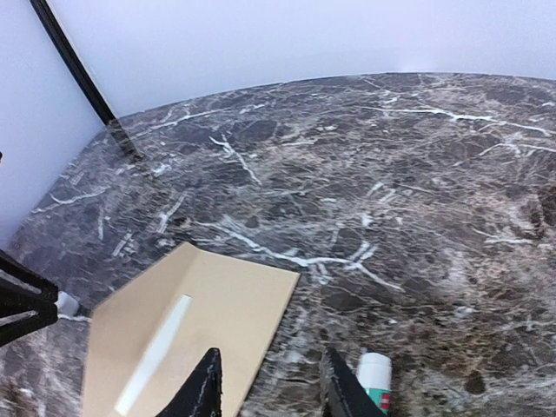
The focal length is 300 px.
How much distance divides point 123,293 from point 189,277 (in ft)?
0.28

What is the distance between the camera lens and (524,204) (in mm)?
213

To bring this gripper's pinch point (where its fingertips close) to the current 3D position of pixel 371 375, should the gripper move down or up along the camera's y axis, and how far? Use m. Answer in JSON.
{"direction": "down", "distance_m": 0.050}

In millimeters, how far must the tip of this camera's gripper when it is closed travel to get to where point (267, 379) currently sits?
125

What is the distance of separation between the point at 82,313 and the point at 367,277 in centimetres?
31.5

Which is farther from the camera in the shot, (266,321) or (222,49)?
(222,49)

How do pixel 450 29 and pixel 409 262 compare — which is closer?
pixel 409 262

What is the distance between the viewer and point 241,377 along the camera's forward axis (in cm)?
19.9

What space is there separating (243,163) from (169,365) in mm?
257

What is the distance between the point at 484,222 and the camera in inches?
8.61

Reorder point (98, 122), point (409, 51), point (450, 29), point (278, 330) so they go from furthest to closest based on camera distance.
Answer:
point (98, 122), point (409, 51), point (450, 29), point (278, 330)

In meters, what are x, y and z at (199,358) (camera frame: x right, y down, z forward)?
(-0.058, 0.122, 0.218)

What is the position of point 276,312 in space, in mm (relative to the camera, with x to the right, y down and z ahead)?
(5, 83, 230)

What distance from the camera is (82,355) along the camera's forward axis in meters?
0.25

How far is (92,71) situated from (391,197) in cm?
82.4

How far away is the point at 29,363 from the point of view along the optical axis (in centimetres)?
25.6

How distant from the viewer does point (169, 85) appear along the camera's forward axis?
646 mm

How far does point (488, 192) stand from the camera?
0.24 meters

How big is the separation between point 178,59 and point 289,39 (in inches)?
10.21

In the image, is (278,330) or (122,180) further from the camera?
(122,180)

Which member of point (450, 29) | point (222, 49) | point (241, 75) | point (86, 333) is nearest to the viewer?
point (86, 333)

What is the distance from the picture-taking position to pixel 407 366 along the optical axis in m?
0.17

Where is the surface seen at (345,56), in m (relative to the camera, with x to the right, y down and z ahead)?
(0.136, -0.275, 0.479)

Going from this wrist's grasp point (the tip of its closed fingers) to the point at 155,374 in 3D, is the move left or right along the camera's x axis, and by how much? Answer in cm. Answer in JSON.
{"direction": "left", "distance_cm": 10.0}

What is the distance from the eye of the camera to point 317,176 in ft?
1.06

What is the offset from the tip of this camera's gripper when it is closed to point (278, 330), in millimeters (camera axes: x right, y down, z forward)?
(6, 43, 126)

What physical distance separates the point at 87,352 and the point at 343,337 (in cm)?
26.0
